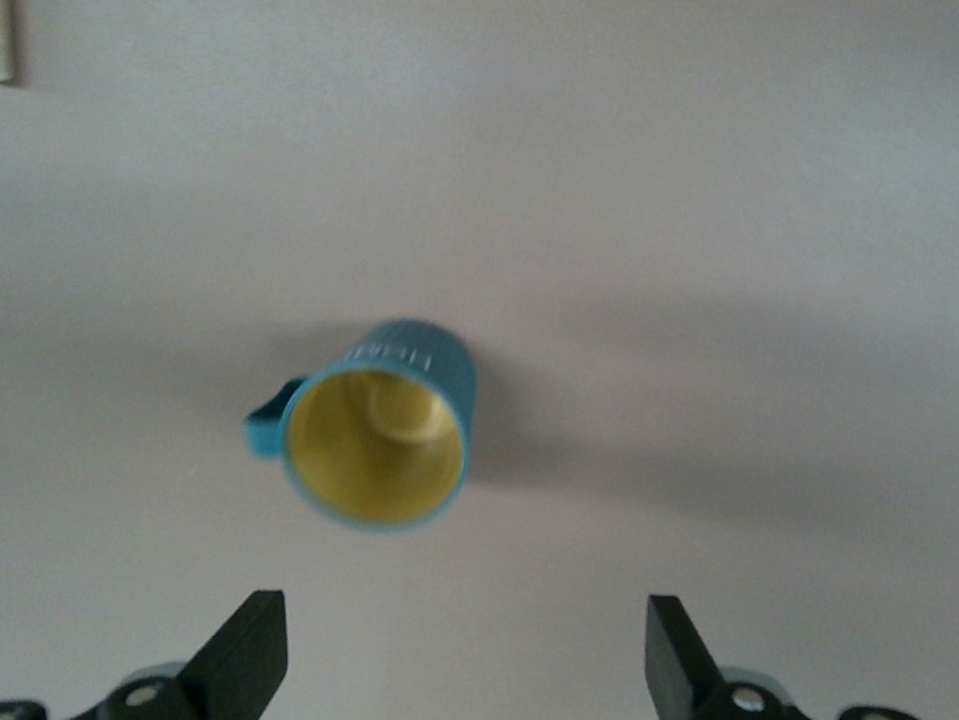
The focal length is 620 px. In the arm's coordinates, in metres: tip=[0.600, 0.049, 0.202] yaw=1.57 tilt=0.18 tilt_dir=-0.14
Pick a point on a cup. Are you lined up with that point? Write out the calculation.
Cup: at (369, 433)
Spot straight below the gripper: (498, 380)
Gap right in the image ≈ -0.076 m
Gap up in the image ≈ -0.028 m
Image right, in the arm's axes = (cos(yaw), sin(yaw)) = (cos(1.57), sin(1.57)) = (0.001, 1.000)
Image up, in the arm's axes = (-sin(yaw), cos(yaw)) = (-1.000, 0.001)
Move = gap right × image right + gap up × image up = -0.076 × (0.001, 1.000) + (-0.028) × (-1.000, 0.001) = (0.028, -0.076) m
Goal = tip + move = (0.600, 0.049) + (0.028, -0.076) = (0.628, -0.027) m
Length of the move = √(0.028² + (-0.076)²) = 0.081 m
Lined up (within 0.02 m)? 0.081 ≥ 0.02, so no
